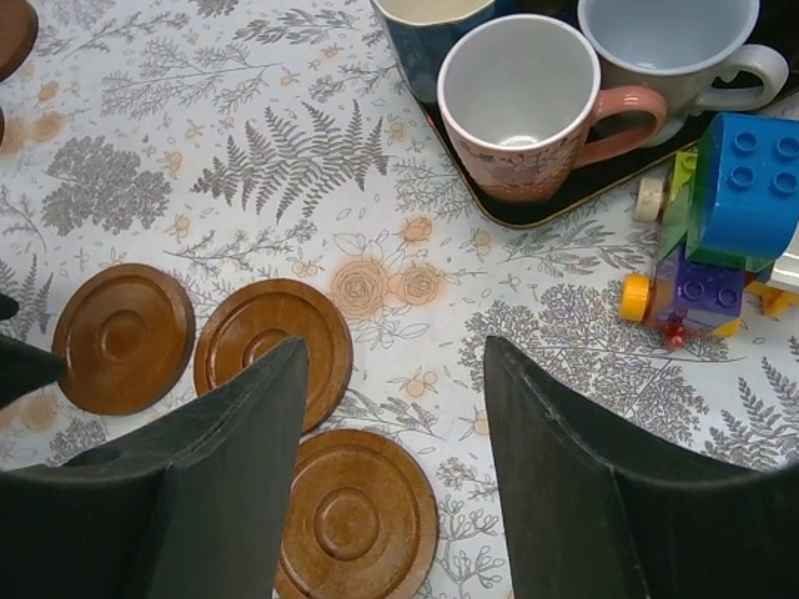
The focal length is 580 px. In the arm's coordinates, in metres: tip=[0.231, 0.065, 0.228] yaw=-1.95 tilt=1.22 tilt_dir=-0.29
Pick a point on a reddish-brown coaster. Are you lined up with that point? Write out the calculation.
Reddish-brown coaster: at (125, 333)
Going straight down, the gripper lands at: (481, 421)
Gap right in the image: about -0.250 m
Gap up in the image: about 0.064 m
Image right, in the arm's axes = (cos(yaw), sin(yaw)) = (cos(-1.95), sin(-1.95)) = (-0.370, -0.929)
Image up, in the arm's axes = (-sin(yaw), cos(yaw)) = (0.929, -0.370)
Move = gap right * image right + gap up * image up = -0.250 * (-0.370, -0.929) + 0.064 * (0.929, -0.370) = (0.152, 0.209) m
Target = tip + move = (0.231, 0.065) + (0.152, 0.209) = (0.383, 0.274) m
Distance to move = sqrt(0.152^2 + 0.209^2) = 0.258 m
Lined up (within 0.02 m)? 0.258 >= 0.02, so no
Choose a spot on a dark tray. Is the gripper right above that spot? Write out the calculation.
Dark tray: at (588, 182)
Going straight down, the gripper lands at: (481, 421)
Gap right in the image: about 0.073 m
Gap up in the image: about 0.138 m
Image right, in the arm's axes = (cos(yaw), sin(yaw)) = (cos(-1.95), sin(-1.95)) = (-0.370, -0.929)
Image up, in the arm's axes = (-sin(yaw), cos(yaw)) = (0.929, -0.370)
Move = gap right * image right + gap up * image up = 0.073 * (-0.370, -0.929) + 0.138 * (0.929, -0.370) = (0.101, -0.119) m
Target = tip + move = (0.231, 0.065) + (0.101, -0.119) = (0.332, -0.054) m
Distance to move = sqrt(0.101^2 + (-0.119)^2) = 0.156 m
Lined up (within 0.02 m)? 0.156 >= 0.02, so no
